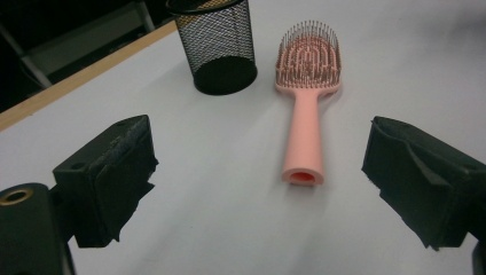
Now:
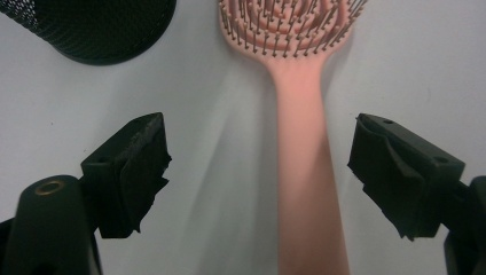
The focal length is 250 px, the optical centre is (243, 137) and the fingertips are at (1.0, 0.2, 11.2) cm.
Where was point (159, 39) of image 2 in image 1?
[243, 90]
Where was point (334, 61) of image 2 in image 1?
[329, 101]
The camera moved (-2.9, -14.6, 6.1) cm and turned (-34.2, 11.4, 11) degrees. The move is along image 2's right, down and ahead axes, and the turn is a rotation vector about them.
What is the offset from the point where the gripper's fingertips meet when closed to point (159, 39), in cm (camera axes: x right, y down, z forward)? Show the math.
Same point in image 1: (243, 90)
Lens distortion: small
Corrected for the turn = (243, 90) rotated by (34.2, -11.4, -11) degrees = (149, -108)
Disparity in y = -108 - 39 = -147 px
Pixels from centre = -108 - 137 = -245 px
Depth = (focal length × move down - pixels from centre × move ahead) / disparity = (250 × (-14.6) - (-245) × 6.1) / (-147) = (-3650 - (-1494.5)) / (-147) = -2155.5 / (-147) = 14.7 cm
Right of the camera = (x - centre x) × depth / focal length = (159 - 243) × 14.7 / 250 = -4.9 cm
Down from the camera = (y - centre y) × depth / focal length = (39 - 137) × 14.7 / 250 = -5.8 cm
From the fingertips = (right, down, depth) - fingertips = (-4.9, -5.8, 14.7) - (1.0, 0.2, 11.2) = (-5.9, -6.0, 3.5) cm
Between the fingers? no
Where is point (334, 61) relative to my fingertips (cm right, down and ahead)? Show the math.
Same point in image 1: (329, 101)
Lens distortion: small
Corrected for the turn = (329, 101) rotated by (34.2, -11.4, -11) degrees = (267, -101)
Disparity in y = -101 - 61 = -162 px
Pixels from centre = -101 - 137 = -238 px
Depth = (focal length × move down - pixels from centre × move ahead) / disparity = (250 × (-14.6) - (-238) × 6.1) / (-162) = (-3650 - (-1451.8)) / (-162) = -2198.2 / (-162) = 13.6 cm
Right of the camera = (x - centre x) × depth / focal length = (334 - 243) × 13.6 / 250 = 5.0 cm
Down from the camera = (y - centre y) × depth / focal length = (61 - 137) × 13.6 / 250 = -4.1 cm
From the fingertips = (right, down, depth) - fingertips = (5.0, -4.1, 13.6) - (1.0, 0.2, 11.2) = (4.0, -4.3, 2.4) cm
Between the fingers? no
